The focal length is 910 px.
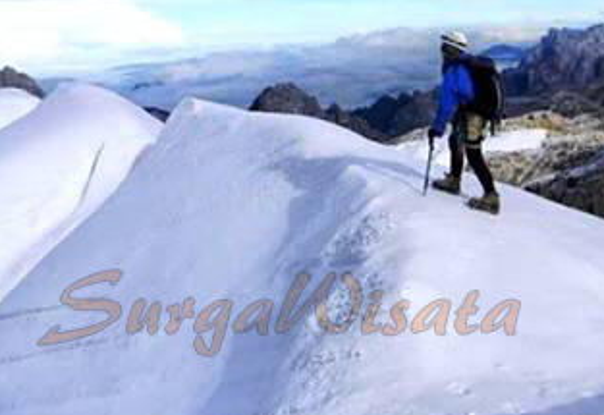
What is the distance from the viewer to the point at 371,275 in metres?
10.4

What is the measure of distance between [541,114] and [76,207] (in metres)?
33.8

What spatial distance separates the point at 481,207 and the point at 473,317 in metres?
3.84

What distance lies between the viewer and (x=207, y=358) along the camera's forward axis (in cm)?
1064

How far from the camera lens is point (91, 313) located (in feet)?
42.6

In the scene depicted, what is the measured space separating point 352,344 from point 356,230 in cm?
262

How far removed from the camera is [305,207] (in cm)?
1330

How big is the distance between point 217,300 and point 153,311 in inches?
37.8

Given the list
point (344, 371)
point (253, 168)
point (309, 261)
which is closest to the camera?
point (344, 371)

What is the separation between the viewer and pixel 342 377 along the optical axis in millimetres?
8863

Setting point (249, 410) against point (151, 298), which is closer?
point (249, 410)

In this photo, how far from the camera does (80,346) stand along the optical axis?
1238 centimetres

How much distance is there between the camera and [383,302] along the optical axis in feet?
32.2

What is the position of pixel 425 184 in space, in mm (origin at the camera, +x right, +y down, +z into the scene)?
(1880, -350, 13730)

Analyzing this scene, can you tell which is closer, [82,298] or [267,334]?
[267,334]

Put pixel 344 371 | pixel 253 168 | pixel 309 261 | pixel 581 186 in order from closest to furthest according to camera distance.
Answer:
pixel 344 371, pixel 309 261, pixel 253 168, pixel 581 186

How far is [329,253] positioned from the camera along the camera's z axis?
37.5 feet

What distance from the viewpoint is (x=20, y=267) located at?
54.1 feet

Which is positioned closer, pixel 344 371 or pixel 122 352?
pixel 344 371

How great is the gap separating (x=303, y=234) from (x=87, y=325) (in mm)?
3226

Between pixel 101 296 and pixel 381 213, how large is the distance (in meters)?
4.31

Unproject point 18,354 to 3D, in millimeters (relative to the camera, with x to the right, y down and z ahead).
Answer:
(-3981, 2051, 13176)

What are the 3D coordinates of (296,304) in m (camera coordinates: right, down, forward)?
(-0.06, 1.12, 10.69)
